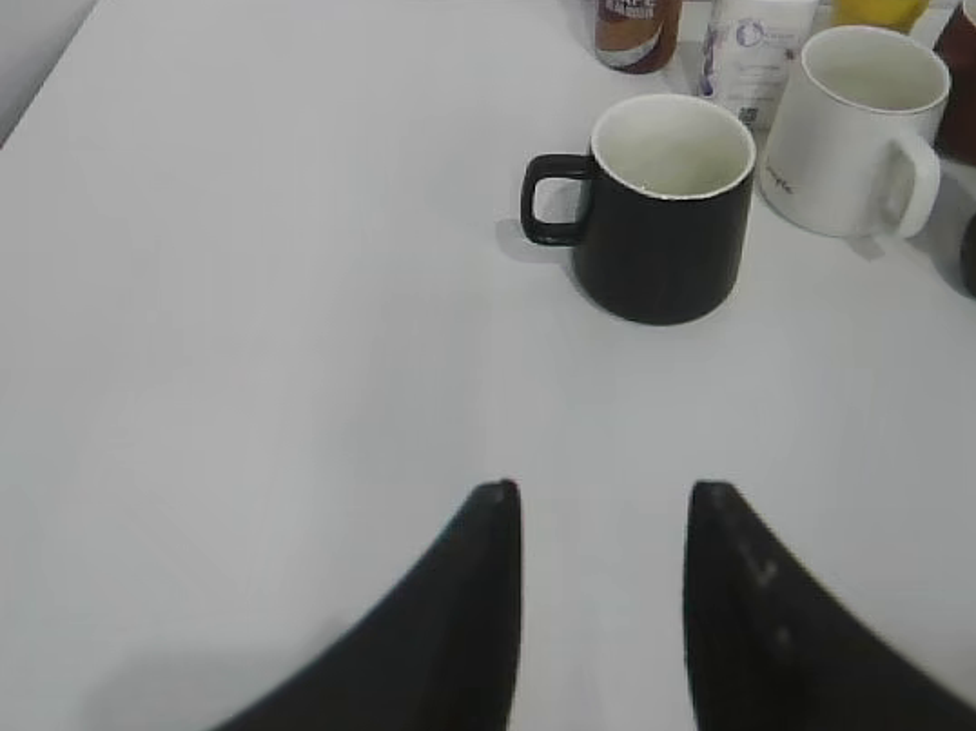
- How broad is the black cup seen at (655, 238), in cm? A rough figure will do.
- It measures about 11 cm.
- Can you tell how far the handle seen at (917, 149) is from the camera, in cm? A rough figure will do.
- That's 45 cm.
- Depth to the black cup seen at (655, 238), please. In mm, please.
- The camera is 412 mm from the black cup seen at (655, 238).
